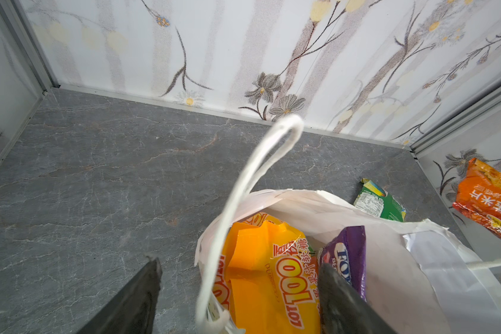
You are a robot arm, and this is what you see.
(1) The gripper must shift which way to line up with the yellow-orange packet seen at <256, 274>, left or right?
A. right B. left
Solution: A
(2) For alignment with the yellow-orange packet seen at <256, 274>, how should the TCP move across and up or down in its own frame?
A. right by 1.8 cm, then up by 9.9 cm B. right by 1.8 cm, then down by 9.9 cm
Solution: B
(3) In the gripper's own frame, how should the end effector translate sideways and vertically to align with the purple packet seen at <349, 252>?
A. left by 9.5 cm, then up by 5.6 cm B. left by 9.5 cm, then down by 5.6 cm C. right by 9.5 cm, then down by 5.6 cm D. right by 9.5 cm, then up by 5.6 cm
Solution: C
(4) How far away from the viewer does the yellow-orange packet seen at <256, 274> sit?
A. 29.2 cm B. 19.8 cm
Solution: B
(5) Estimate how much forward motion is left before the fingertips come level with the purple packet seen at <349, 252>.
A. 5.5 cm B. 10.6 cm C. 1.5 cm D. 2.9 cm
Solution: A
